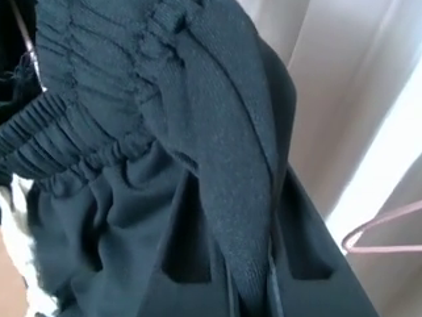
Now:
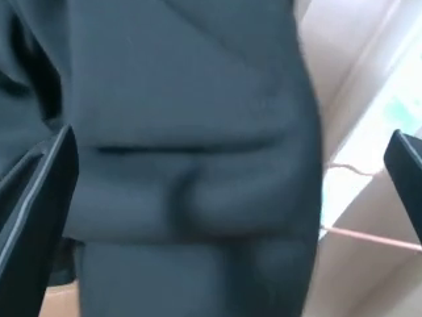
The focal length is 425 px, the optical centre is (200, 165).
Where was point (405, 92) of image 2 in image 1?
out of view
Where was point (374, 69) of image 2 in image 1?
[405, 29]
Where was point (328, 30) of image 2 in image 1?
out of view
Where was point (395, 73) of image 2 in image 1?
out of view
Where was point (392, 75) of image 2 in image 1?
out of view
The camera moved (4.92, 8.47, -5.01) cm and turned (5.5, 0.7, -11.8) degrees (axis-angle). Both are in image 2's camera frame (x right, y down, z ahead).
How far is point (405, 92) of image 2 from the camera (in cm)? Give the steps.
In image 1: out of view, so can't triangulate
Depth by eye ≈ 69.5 cm
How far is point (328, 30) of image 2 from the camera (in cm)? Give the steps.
In image 1: out of view, so can't triangulate
Depth by eye ≈ 85.0 cm
